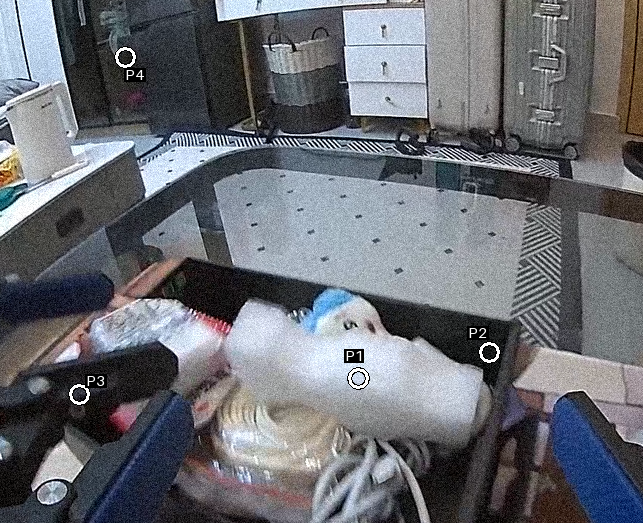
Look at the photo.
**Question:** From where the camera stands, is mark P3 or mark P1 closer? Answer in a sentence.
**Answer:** Out of mark P3 and mark P1, closest to the camera is mark P3.

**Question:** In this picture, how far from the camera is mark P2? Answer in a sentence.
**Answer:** Mark P2 appears at a camera distance of 0.18 metres.

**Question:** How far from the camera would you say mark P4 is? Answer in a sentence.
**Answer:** The distance from the camera to mark P4 is 2.36 metres.

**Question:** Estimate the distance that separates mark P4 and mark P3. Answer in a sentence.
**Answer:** Mark P4 and mark P3 are 2.80 metres apart.

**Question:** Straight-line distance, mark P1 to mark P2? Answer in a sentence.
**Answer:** The actual distance between mark P1 and mark P2 is close to 0.07 metres.

